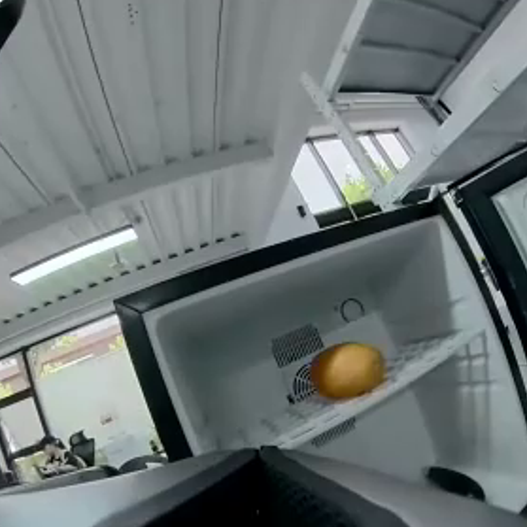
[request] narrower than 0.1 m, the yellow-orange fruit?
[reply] Yes
